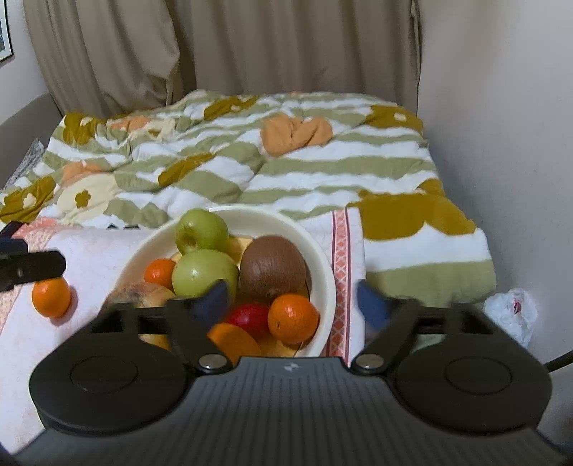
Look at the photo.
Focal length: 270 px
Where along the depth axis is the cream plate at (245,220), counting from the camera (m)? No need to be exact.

Estimated at 0.26 m.

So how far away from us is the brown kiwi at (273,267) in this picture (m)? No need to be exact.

0.20 m or so.

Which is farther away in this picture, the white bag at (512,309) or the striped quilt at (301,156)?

It's the striped quilt.

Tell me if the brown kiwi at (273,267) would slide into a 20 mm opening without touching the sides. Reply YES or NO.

NO.

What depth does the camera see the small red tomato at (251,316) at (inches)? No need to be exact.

About 7 in from the camera.

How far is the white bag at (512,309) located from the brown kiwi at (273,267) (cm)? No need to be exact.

About 55 cm apart.

